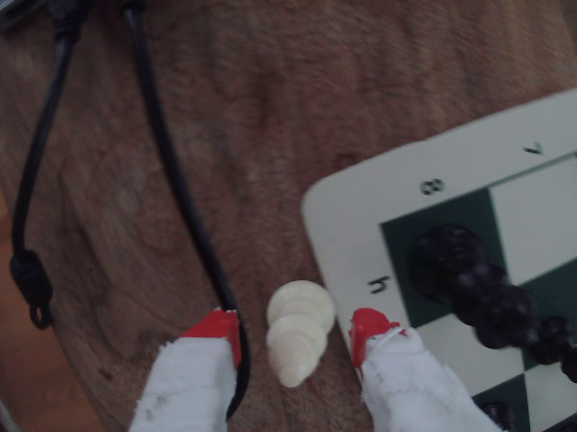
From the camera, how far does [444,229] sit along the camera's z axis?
14.4 cm

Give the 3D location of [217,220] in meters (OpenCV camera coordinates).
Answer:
(-0.021, 0.001, 0.149)

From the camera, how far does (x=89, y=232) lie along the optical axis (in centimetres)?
15.0

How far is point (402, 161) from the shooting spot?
142 millimetres

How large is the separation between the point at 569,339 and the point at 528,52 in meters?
0.100

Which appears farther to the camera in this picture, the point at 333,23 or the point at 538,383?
the point at 538,383

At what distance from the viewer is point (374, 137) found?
14.2cm

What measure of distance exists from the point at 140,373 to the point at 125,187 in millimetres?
66

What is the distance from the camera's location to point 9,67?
13.9 centimetres

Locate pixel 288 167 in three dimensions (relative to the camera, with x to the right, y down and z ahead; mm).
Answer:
(0, -14, 145)

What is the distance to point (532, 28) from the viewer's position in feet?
0.437

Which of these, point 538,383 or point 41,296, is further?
point 538,383

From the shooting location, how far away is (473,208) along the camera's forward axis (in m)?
0.145

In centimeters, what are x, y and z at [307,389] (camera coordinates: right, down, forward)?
(0.6, 5.9, 15.8)

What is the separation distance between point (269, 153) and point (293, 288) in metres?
0.040

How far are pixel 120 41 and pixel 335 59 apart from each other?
67mm

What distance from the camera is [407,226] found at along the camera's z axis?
0.480 feet

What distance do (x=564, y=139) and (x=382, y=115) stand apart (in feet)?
0.209

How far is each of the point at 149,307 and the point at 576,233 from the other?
14.8cm

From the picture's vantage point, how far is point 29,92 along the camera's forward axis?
0.463 feet

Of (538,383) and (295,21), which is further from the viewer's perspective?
(538,383)
